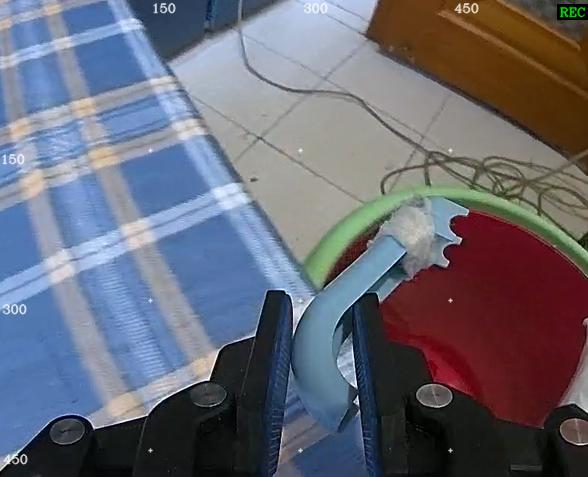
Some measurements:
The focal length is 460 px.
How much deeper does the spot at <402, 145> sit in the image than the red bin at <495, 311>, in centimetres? About 72.9 cm
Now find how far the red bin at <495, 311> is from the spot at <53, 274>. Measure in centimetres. About 32.6 cm
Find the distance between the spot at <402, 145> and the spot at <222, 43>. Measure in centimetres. About 54.8 cm
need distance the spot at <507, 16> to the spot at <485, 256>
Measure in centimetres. About 97.9 cm
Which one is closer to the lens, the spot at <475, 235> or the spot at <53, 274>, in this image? The spot at <53, 274>
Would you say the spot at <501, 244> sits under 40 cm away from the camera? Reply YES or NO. YES
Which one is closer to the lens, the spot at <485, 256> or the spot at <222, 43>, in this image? The spot at <485, 256>
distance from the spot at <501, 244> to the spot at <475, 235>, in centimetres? About 2.1 cm
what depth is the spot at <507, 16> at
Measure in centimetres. About 99.9 cm
